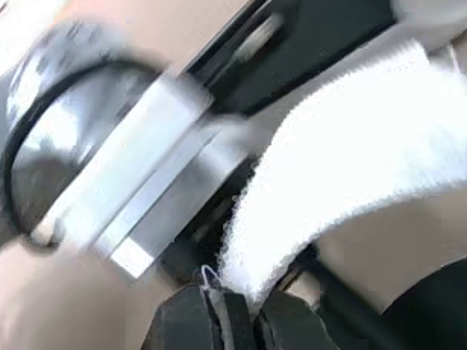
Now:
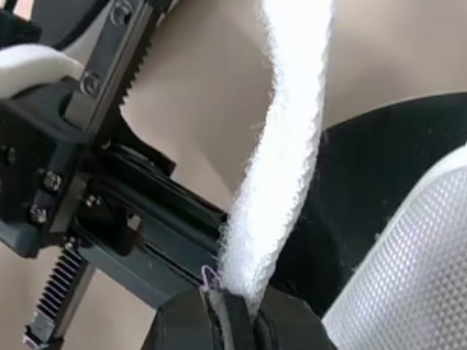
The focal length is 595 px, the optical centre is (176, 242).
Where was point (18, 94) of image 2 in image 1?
hidden
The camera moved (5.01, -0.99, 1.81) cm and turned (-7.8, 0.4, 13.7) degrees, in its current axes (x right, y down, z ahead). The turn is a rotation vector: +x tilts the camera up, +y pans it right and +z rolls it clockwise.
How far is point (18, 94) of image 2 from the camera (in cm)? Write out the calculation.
Match in image 1: hidden, so can't triangulate
Depth by eye: about 16.0 cm
